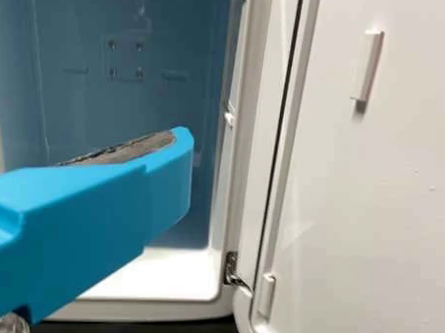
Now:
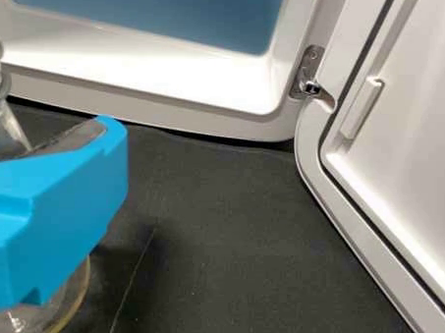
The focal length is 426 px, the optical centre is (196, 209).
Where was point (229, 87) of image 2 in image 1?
[181, 280]
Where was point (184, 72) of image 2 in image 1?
[146, 274]
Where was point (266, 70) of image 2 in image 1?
[208, 260]
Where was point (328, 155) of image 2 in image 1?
[256, 327]
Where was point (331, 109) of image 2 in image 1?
[250, 294]
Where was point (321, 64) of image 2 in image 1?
[237, 263]
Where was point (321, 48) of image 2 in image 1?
[236, 252]
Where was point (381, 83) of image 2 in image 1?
[273, 279]
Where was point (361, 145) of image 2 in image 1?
[275, 319]
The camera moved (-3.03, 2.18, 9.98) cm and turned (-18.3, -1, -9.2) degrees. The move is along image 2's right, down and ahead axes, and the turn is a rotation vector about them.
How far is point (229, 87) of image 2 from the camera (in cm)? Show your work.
Match in image 1: (181, 280)
Lens distortion: small
Corrected for the turn = (181, 280) rotated by (18.3, 1, 9.2) degrees = (188, 141)
Parallax in y = 141 - 87 = 54 px
Pixels from centre = 141 - 209 = -68 px
Depth = (focal length * move down - pixels from centre * move ahead) / parallax = (426 * 2.18 - (-68) * 9.98) / 54 = (928.68 - (-678.64)) / 54 = 1607.32 / 54 = 29.8 cm
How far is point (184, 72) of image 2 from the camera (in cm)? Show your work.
Match in image 1: (146, 274)
Lens distortion: small
Corrected for the turn = (146, 274) rotated by (18.3, 1, 9.2) degrees = (155, 129)
Parallax in y = 129 - 72 = 57 px
Pixels from centre = 129 - 209 = -80 px
Depth = (focal length * move down - pixels from centre * move ahead) / parallax = (426 * 2.18 - (-80) * 9.98) / 57 = (928.68 - (-798.4)) / 57 = 1727.08 / 57 = 30.3 cm
